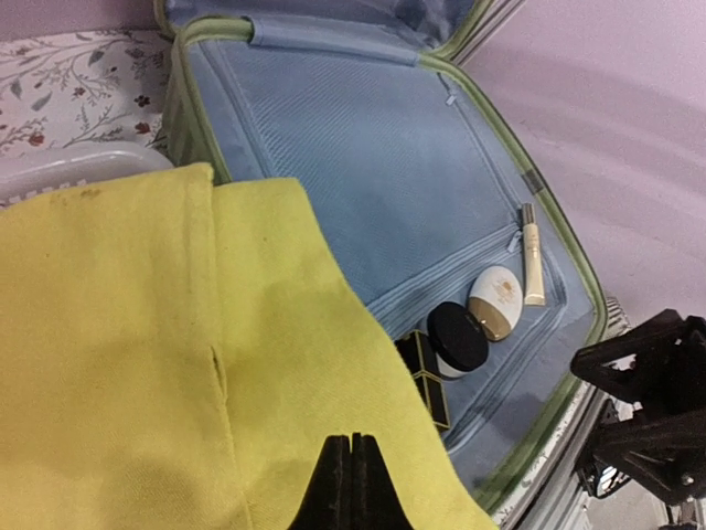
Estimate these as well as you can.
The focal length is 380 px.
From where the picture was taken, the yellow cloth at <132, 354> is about 5 inches away.
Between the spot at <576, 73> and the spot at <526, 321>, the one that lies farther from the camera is the spot at <576, 73>.
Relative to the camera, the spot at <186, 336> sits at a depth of 5 inches.
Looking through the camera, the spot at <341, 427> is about 5 inches away.
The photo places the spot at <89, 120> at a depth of 11 inches.
